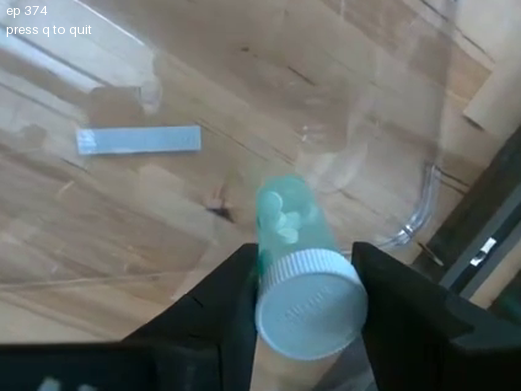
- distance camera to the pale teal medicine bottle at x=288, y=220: 11.0 centimeters.
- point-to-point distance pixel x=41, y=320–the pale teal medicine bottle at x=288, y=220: 12.7 centimeters.
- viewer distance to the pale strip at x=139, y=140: 14.9 centimeters.
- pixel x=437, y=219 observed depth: 17.6 centimeters.
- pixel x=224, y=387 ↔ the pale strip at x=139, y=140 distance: 10.8 centimeters.
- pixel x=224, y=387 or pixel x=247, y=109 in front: Pixel x=224, y=387.
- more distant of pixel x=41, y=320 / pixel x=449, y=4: Pixel x=41, y=320.
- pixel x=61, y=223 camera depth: 15.7 centimeters.
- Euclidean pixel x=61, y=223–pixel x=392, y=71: 14.1 centimeters.
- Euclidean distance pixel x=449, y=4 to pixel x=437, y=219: 8.9 centimeters.
